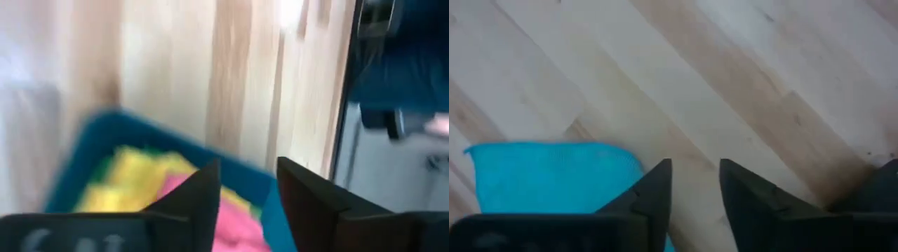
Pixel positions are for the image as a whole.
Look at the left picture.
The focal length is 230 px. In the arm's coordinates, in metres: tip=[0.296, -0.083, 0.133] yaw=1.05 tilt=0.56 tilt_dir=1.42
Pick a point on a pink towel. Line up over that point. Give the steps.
Pink towel: pixel (235, 227)
Going straight down, the gripper lands at: (167, 129)
Error right in the picture ≈ 0.036 m
Error up in the picture ≈ -0.082 m
Picture right, in the arm's axes = (cos(yaw), sin(yaw)) = (cos(1.05), sin(1.05)) = (0.498, 0.867)
Picture up, in the arm's axes = (-sin(yaw), cos(yaw)) = (-0.867, 0.498)
Move = error right · picture right + error up · picture up = 0.036 · (0.498, 0.867) + (-0.082) · (-0.867, 0.498) = (0.089, -0.010) m
Goal = tip + move = (0.296, -0.083) + (0.089, -0.010) = (0.385, -0.093) m
Distance to move = √(0.089² + (-0.010)²) = 0.090 m
Lined up to begin with (within 0.02 m)? 0.090 ≥ 0.02, so no
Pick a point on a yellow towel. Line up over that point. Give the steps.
Yellow towel: pixel (137, 177)
Going straight down, the gripper lands at: (167, 129)
Error right in the picture ≈ -0.039 m
Error up in the picture ≈ -0.026 m
Picture right, in the arm's axes = (cos(yaw), sin(yaw)) = (cos(1.05), sin(1.05)) = (0.498, 0.867)
Picture up, in the arm's axes = (-sin(yaw), cos(yaw)) = (-0.867, 0.498)
Move = error right · picture right + error up · picture up = -0.039 · (0.498, 0.867) + (-0.026) · (-0.867, 0.498) = (0.003, -0.047) m
Goal = tip + move = (0.296, -0.083) + (0.003, -0.047) = (0.299, -0.130) m
Distance to move = √(0.003² + (-0.047)²) = 0.047 m
Lined up to begin with (within 0.02 m)? 0.047 ≥ 0.02, so no
